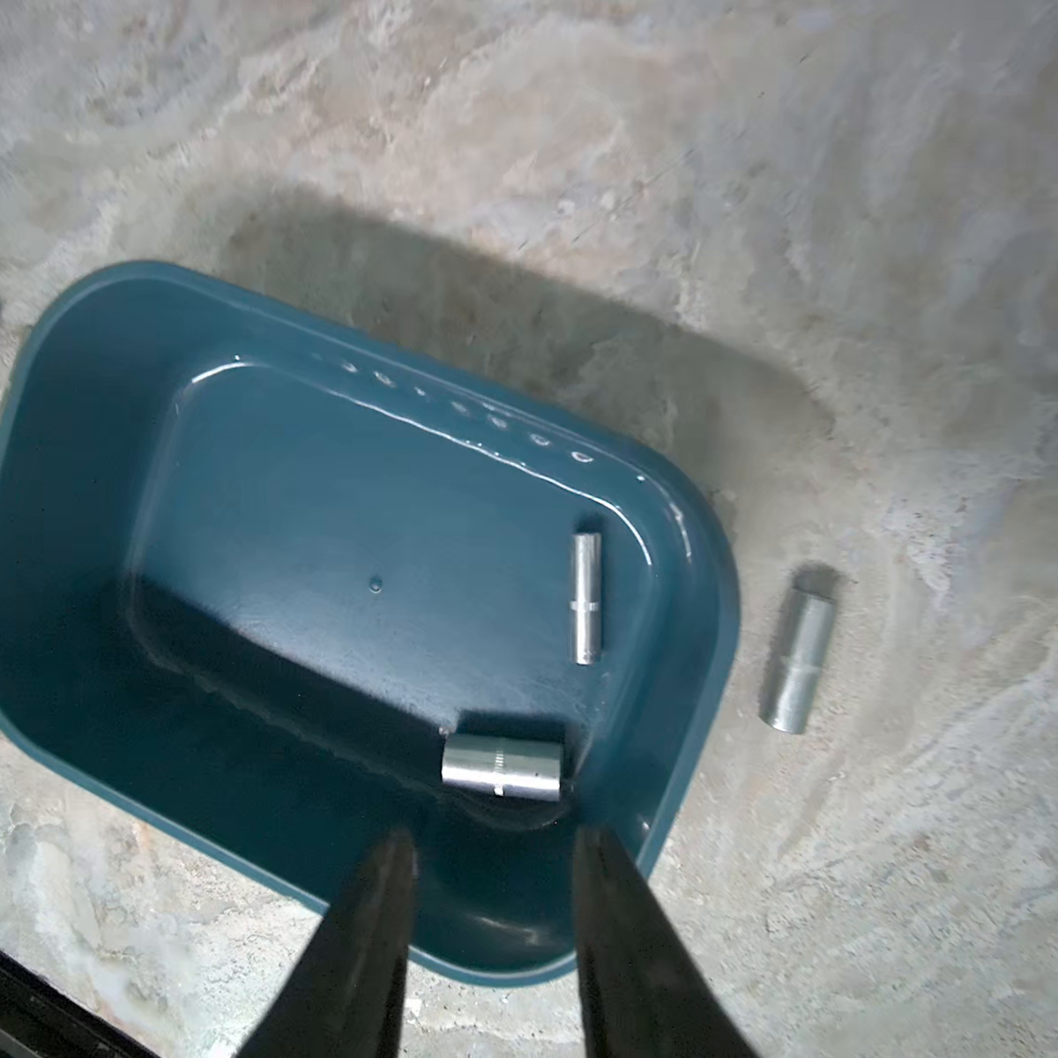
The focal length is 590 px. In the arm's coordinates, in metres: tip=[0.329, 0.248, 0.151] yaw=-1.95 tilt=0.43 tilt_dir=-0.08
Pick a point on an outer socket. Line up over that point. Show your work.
Outer socket: at (494, 765)
Going straight down, the gripper lands at: (527, 640)
Gap right in the picture ≈ -0.011 m
Gap up in the picture ≈ -0.042 m
Picture right, in the arm's axes = (cos(yaw), sin(yaw)) = (cos(-1.95), sin(-1.95)) = (-0.370, -0.929)
Picture up, in the arm's axes = (-sin(yaw), cos(yaw)) = (0.929, -0.370)
Move = gap right × picture right + gap up × picture up = -0.011 × (-0.370, -0.929) + (-0.042) × (0.929, -0.370) = (-0.035, 0.026) m
Target = tip + move = (0.329, 0.248) + (-0.035, 0.026) = (0.294, 0.274) m
Distance to move = √((-0.035)² + 0.026²) = 0.044 m
Already lined up (within 0.02 m)? 0.044 ≥ 0.02, so no
